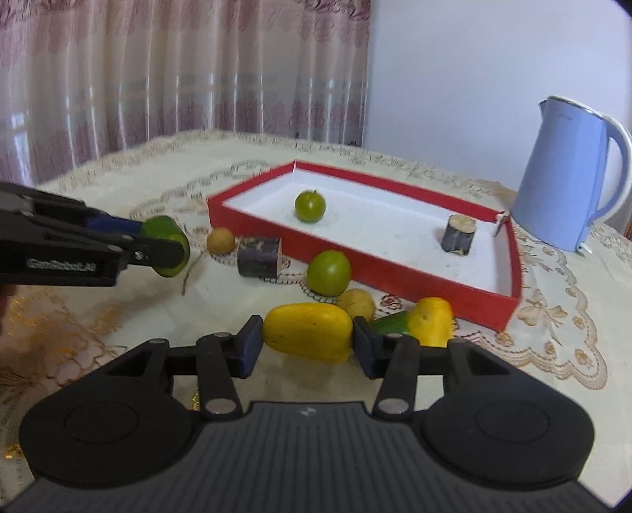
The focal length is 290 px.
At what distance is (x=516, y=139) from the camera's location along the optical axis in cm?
83.5

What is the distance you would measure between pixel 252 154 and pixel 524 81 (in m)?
0.980

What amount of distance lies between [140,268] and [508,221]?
16.28 inches

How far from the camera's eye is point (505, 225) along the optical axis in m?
0.311

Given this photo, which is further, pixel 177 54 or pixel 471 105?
pixel 471 105

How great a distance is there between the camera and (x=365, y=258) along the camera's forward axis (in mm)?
229

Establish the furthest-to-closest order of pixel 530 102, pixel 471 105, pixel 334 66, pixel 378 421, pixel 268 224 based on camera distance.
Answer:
1. pixel 334 66
2. pixel 471 105
3. pixel 530 102
4. pixel 268 224
5. pixel 378 421

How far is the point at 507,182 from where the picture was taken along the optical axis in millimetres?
929

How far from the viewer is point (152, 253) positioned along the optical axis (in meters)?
0.159

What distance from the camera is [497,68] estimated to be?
758 millimetres

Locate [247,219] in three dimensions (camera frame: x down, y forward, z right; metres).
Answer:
(-0.031, 0.275, -0.058)

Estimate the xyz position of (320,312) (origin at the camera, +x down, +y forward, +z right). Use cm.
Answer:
(2.7, 12.6, 0.5)

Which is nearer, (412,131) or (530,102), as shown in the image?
(530,102)

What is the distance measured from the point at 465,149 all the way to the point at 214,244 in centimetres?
111.3

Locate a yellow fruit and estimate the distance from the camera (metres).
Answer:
(308, 332), 0.125 metres

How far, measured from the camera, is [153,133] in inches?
32.92

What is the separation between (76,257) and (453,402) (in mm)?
143

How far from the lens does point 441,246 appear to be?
30.4 centimetres
